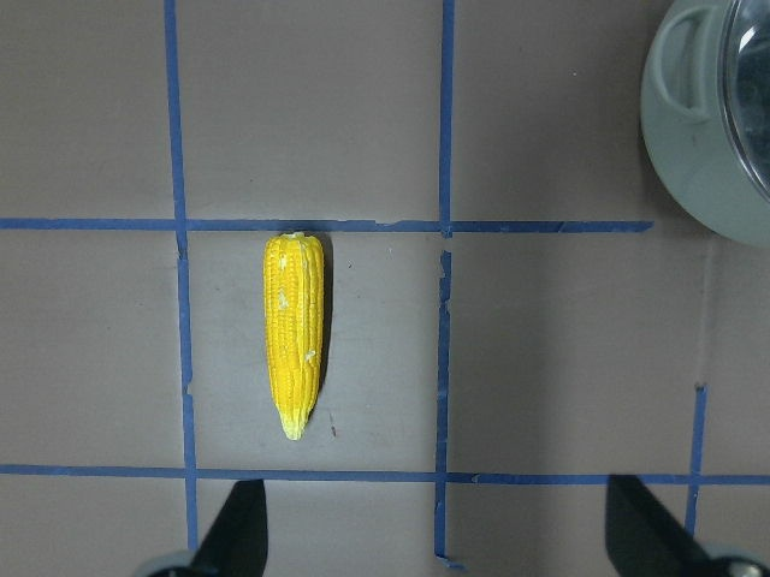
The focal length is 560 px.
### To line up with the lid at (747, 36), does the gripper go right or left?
Right.

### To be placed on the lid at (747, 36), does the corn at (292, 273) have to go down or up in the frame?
Up.

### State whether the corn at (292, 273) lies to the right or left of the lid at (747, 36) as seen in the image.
Left.

